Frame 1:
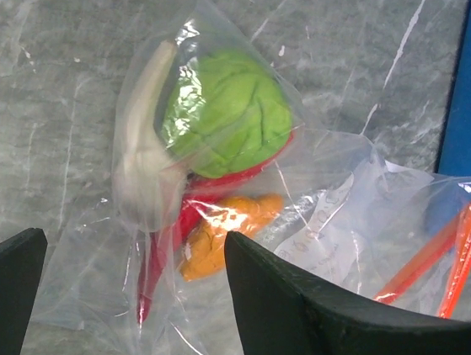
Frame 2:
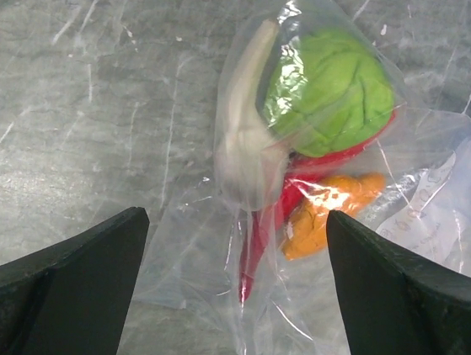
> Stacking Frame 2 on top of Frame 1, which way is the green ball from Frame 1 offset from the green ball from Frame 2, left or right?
Left.
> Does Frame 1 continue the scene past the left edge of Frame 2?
No.
